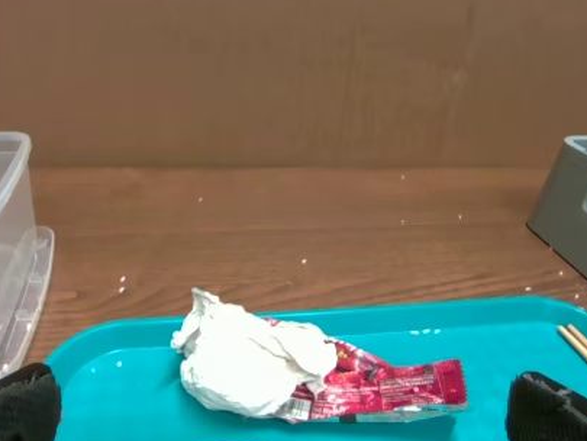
camera to the point at <494, 34> distance pls
Approximately 23in.
Check: the crumpled tissue at <248, 367> nearer than 20in to camera? Return a boolean.
True
Out of the red-and-white wrapper at <384, 388> and the point at <300, 177>, which is closer in?
The red-and-white wrapper at <384, 388>.
checking depth order, the point at <103, 257> or the point at <448, 32> nearer the camera?
The point at <103, 257>.
